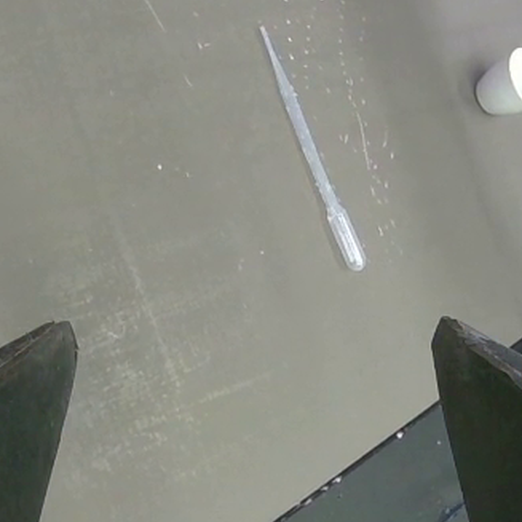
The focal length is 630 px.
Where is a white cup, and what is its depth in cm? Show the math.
Pixel: (513, 82)
Endpoints: (504, 59), (518, 112)
Apparent size = sqrt((518 - 504)^2 + (112 - 59)^2) = 55 px
Physical size ≈ 3.9 cm
Distance from the camera = focal length * physical size / apparent size = 630 * 3.9 / 55 = 44.7 cm
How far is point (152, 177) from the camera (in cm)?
31.8
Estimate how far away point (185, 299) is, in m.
0.32
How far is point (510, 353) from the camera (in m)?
0.12
